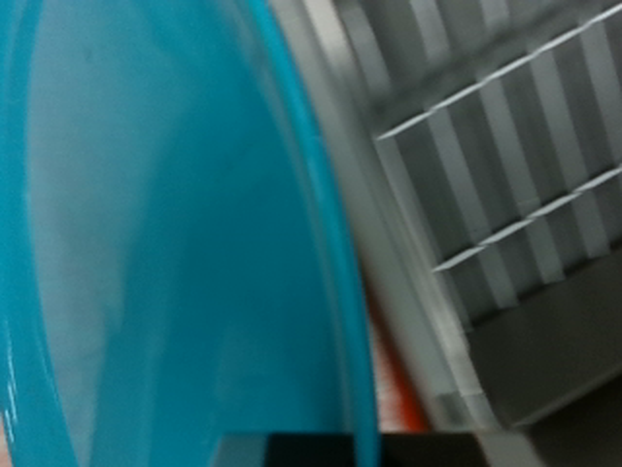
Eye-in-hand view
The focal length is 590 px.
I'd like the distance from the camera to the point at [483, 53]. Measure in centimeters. About 33.0 centimeters.
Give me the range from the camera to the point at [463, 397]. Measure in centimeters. That's 27.9 centimeters.
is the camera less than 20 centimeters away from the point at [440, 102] no
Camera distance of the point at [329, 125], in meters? Roughly 0.237 meters.
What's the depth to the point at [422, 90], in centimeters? I'd estimate 32.9 centimeters.
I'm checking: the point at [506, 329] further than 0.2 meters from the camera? yes
